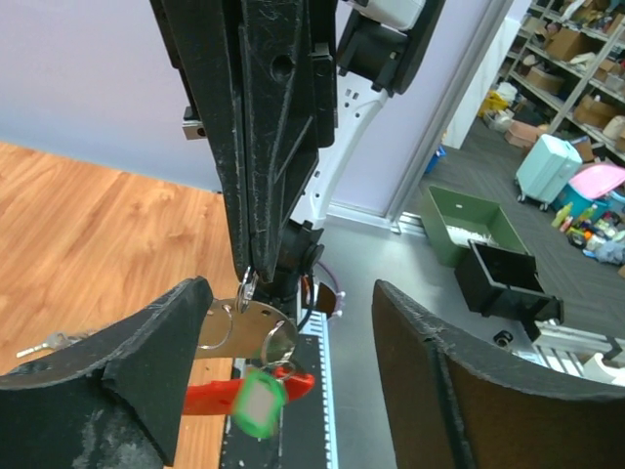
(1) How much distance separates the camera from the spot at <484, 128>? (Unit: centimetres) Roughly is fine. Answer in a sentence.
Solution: The distance between the lens and the spot at <484, 128> is 493 centimetres.
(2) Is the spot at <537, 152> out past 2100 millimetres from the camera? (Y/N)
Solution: Y
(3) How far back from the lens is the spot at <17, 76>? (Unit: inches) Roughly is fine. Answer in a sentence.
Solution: The range from the camera to the spot at <17, 76> is 29 inches.
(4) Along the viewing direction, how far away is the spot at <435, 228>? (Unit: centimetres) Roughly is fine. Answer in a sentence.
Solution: From the viewpoint of this photo, the spot at <435, 228> is 89 centimetres away.
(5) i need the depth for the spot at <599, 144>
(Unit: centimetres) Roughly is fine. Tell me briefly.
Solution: The spot at <599, 144> sits 416 centimetres from the camera.
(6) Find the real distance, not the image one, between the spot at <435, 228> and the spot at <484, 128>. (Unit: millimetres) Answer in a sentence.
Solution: The vector from the spot at <435, 228> to the spot at <484, 128> has a length of 4542 millimetres.
